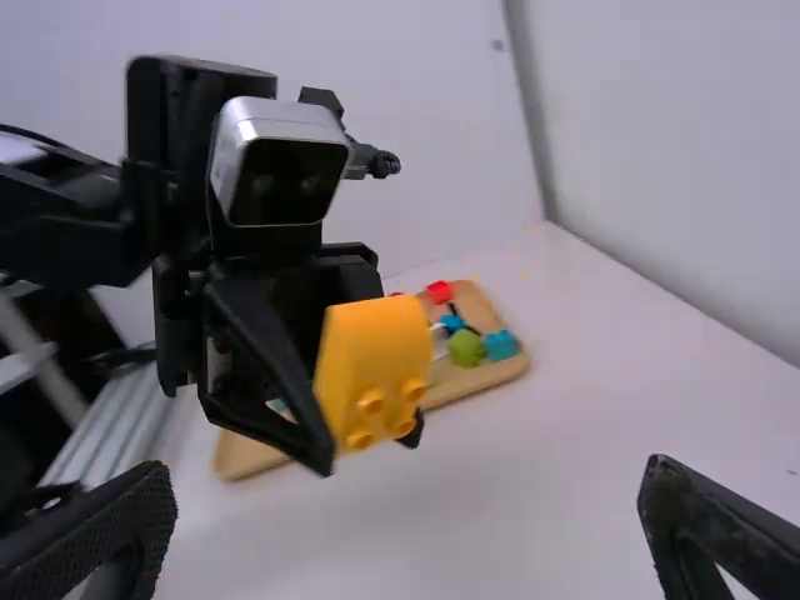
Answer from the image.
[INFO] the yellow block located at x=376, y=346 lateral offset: left by 0.3 inches
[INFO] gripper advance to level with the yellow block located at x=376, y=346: 2.1 inches
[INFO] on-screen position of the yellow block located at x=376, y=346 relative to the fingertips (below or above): above
